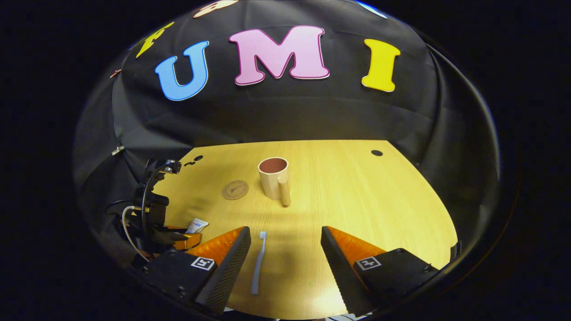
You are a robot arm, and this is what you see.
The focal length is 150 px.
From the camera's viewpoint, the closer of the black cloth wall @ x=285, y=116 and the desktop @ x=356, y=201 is the desktop.
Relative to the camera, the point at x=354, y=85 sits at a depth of 44 centimetres.
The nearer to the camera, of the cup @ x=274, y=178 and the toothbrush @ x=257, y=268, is the toothbrush.
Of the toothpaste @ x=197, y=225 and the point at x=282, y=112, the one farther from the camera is the point at x=282, y=112.
